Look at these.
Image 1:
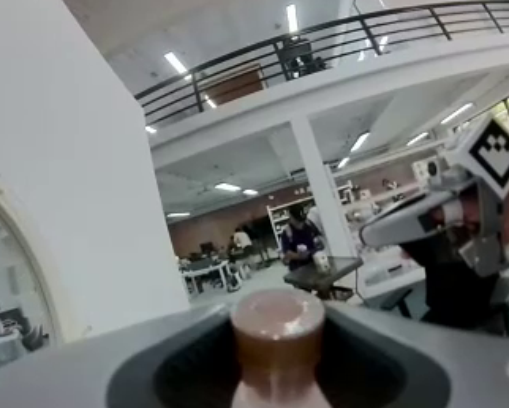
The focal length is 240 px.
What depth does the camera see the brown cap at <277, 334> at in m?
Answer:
approximately 0.09 metres
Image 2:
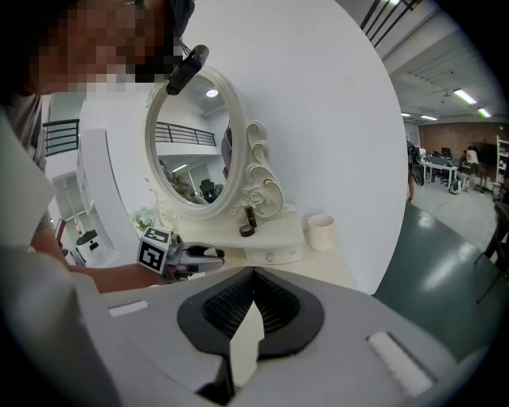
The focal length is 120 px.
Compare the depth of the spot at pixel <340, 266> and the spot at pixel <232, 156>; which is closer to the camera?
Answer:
the spot at pixel <340, 266>
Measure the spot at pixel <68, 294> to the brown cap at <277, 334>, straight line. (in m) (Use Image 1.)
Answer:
approximately 0.67 metres
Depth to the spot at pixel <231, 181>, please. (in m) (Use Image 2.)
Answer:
approximately 0.41 metres
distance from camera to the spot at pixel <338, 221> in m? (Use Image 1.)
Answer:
approximately 2.88 metres
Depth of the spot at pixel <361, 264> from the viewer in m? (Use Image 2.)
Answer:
approximately 0.41 metres
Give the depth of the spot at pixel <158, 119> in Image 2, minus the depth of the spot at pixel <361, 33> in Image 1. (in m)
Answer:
-2.64 metres
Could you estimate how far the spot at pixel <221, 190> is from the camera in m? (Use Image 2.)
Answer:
approximately 0.49 metres
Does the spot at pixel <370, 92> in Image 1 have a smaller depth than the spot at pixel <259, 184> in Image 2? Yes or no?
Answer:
no
